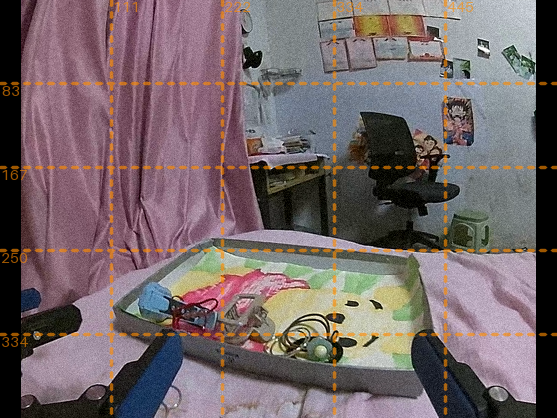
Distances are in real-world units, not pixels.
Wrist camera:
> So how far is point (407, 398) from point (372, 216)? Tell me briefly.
About 2.025 m, straight-line.
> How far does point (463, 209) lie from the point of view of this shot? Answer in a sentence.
The camera is 1.824 m from point (463, 209).
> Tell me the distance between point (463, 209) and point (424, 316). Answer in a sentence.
My estimate is 1.977 m.
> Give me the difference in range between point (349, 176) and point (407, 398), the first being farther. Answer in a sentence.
Point (349, 176) is farther by 1.949 m.
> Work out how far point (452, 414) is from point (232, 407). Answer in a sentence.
That's roughly 0.192 m.
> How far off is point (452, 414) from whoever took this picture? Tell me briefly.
Approximately 0.056 m.
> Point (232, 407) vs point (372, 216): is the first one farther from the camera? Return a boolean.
False
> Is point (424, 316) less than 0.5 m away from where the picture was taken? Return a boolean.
True
